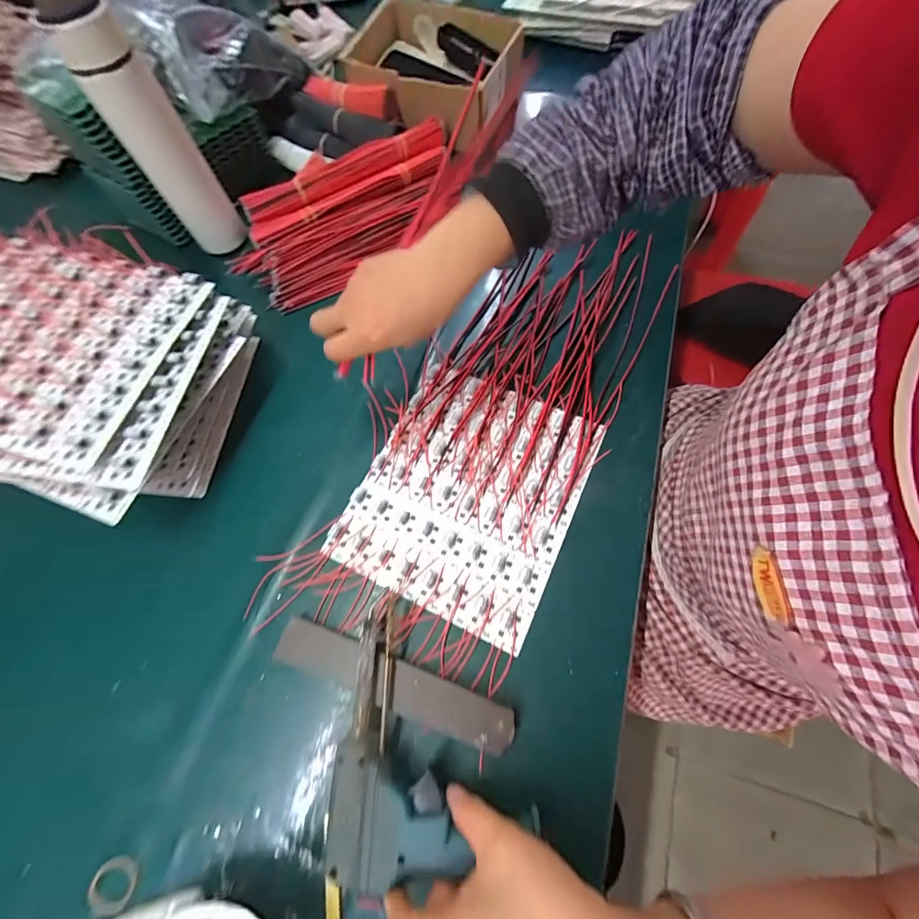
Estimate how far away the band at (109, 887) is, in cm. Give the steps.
Edges: (124, 855), (97, 918)
True span ≈ 5.0 cm
Apparent span = √((124 - 97)² + (918 - 855)²) = 69 px
Focal length ≈ 390 px
Distance = focal length · true span / apparent span = 390 · 5.0 / 69 = 28.3 cm
